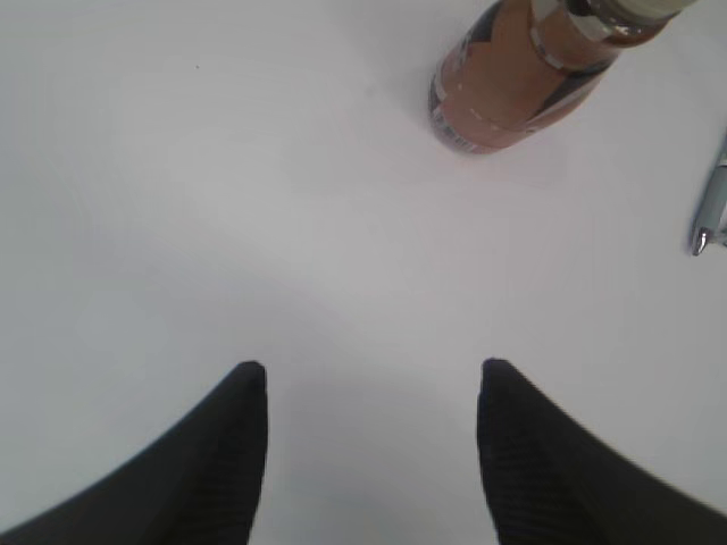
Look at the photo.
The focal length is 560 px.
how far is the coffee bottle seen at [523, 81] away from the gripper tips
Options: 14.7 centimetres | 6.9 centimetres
14.7 centimetres
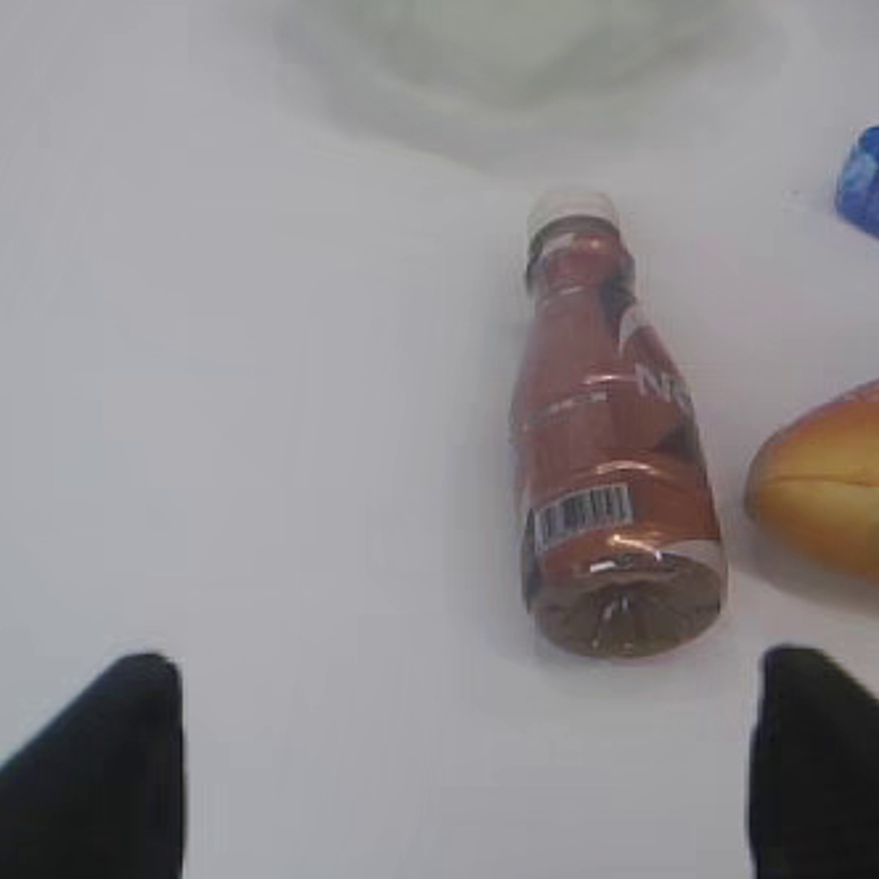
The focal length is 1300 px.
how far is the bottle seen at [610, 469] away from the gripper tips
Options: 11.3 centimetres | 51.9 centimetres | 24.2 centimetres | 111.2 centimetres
24.2 centimetres
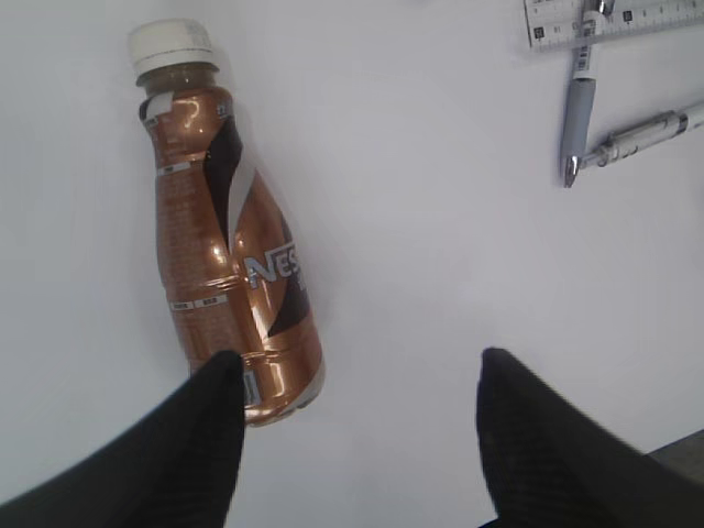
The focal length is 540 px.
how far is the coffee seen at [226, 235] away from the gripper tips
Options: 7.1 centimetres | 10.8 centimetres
10.8 centimetres
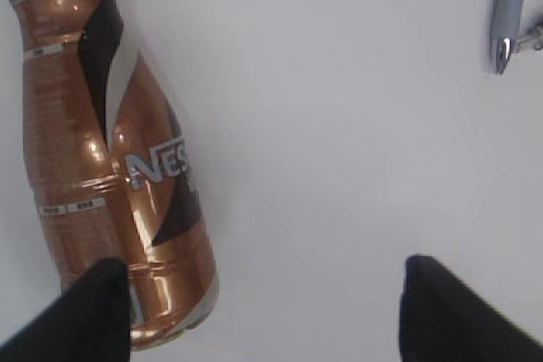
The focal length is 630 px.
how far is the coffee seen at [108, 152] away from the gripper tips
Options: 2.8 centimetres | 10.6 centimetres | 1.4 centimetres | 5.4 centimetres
10.6 centimetres
